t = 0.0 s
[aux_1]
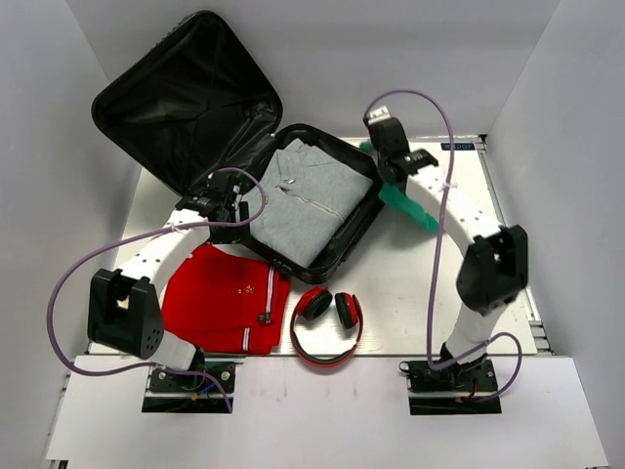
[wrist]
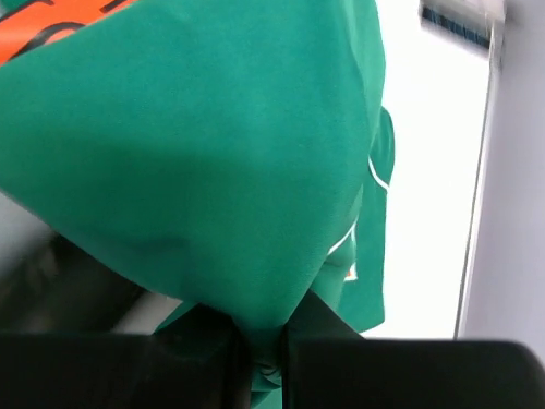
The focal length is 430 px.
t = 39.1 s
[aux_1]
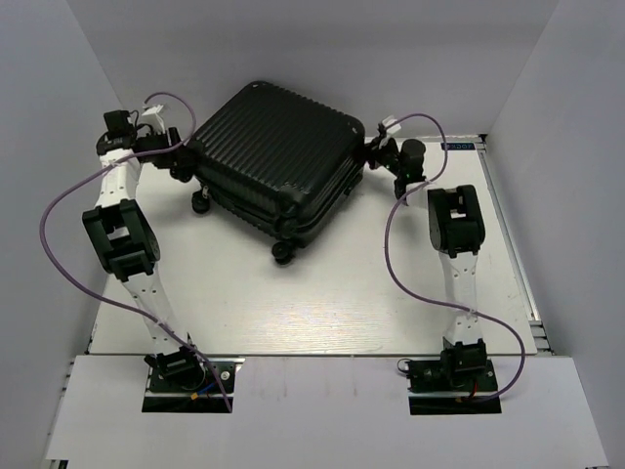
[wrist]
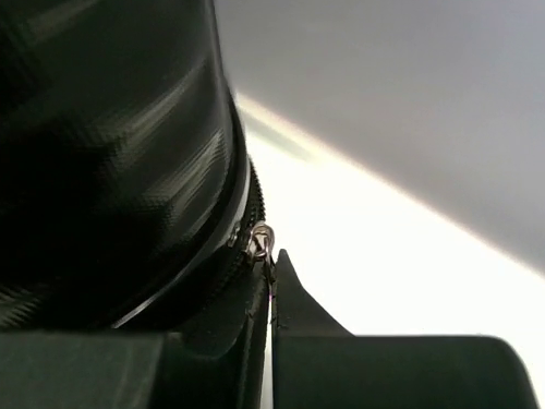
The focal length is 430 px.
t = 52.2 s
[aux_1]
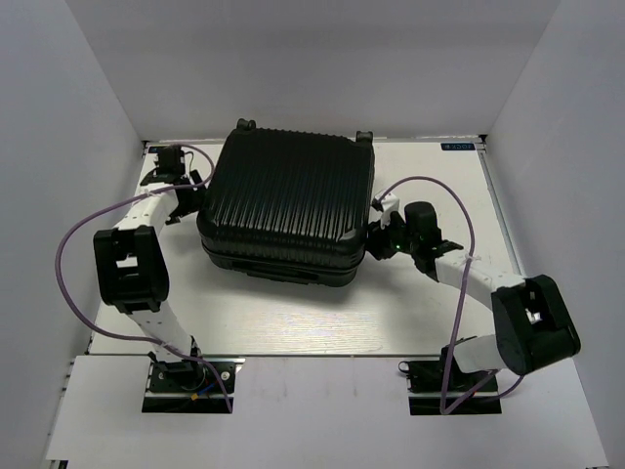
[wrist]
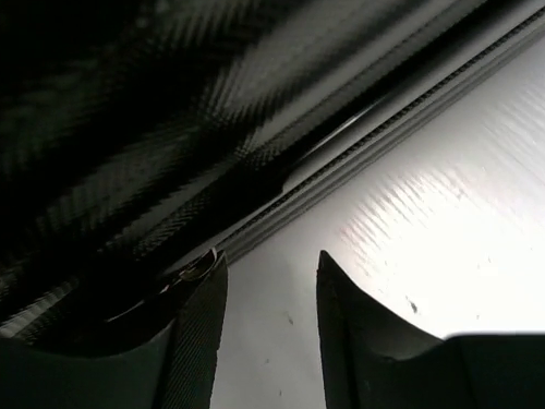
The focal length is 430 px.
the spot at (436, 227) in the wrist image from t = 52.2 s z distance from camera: 21 centimeters.
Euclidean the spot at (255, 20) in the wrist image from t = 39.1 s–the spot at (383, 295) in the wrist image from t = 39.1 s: 18 centimeters.
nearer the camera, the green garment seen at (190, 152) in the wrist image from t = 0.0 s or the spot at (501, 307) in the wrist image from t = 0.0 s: The green garment seen at (190, 152) in the wrist image from t = 0.0 s.
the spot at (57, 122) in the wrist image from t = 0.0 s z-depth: 9 centimeters.
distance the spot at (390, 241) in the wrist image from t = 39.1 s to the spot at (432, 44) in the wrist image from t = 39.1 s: 11 centimeters.
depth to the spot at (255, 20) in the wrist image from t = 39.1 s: 27 centimeters.
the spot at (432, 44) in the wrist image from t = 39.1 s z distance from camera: 20 centimeters.
